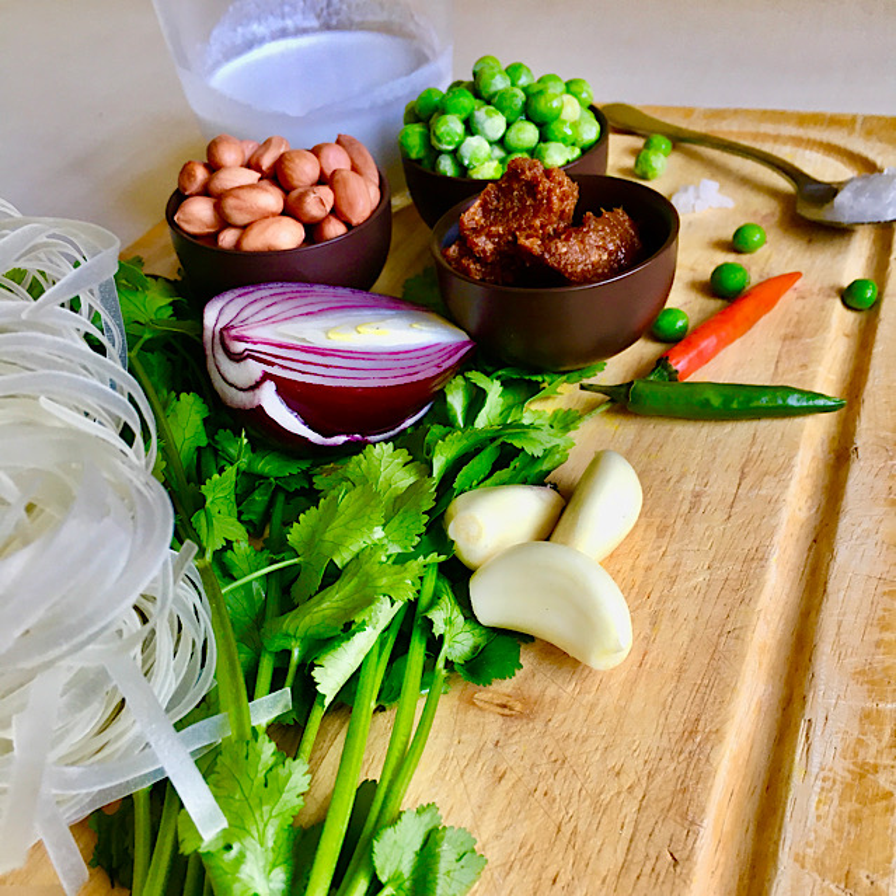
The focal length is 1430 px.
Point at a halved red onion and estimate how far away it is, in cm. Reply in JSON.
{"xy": [327, 359], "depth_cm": 38.3}
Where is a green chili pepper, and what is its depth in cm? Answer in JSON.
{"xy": [717, 401], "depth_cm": 38.9}
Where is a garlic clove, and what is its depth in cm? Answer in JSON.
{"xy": [555, 600], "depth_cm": 33.5}
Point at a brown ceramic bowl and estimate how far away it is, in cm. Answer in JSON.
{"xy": [568, 306], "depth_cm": 38.3}
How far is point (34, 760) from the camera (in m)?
0.291
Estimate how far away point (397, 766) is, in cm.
31.7
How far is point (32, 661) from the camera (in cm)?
28.3
